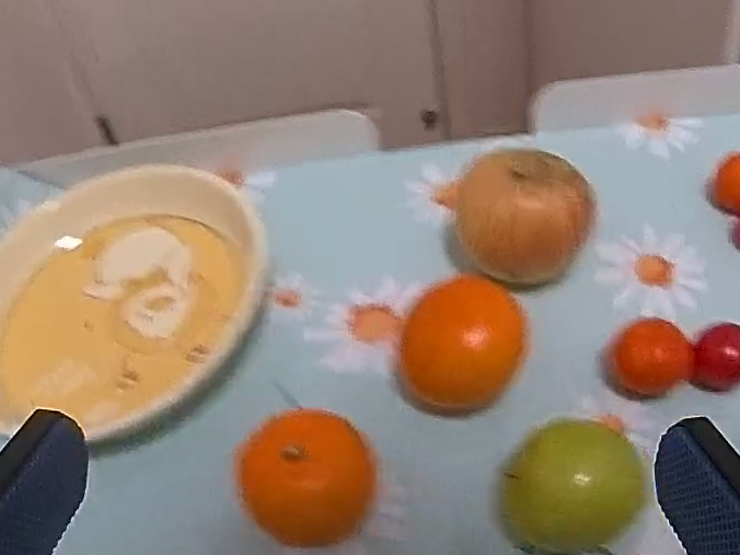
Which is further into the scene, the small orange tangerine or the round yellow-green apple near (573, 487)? The small orange tangerine.
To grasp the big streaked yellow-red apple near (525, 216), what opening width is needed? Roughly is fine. Roughly 3 inches.
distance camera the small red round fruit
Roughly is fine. Roughly 11 inches.
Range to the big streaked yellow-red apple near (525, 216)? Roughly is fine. Roughly 12 inches.
